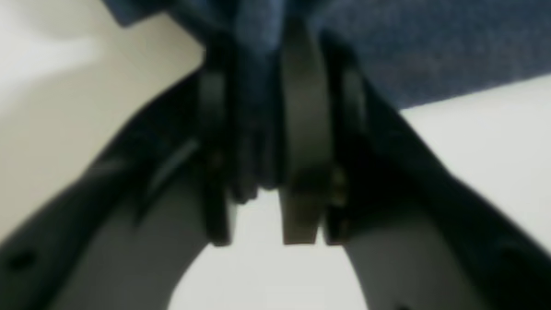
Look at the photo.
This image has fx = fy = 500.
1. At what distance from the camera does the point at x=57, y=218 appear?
Around 6.9 cm.
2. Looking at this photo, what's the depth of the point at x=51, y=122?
Its depth is about 12.4 cm.
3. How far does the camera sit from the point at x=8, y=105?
Roughly 12.2 cm.
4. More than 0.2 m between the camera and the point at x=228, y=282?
No
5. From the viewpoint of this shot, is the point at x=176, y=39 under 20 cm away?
Yes
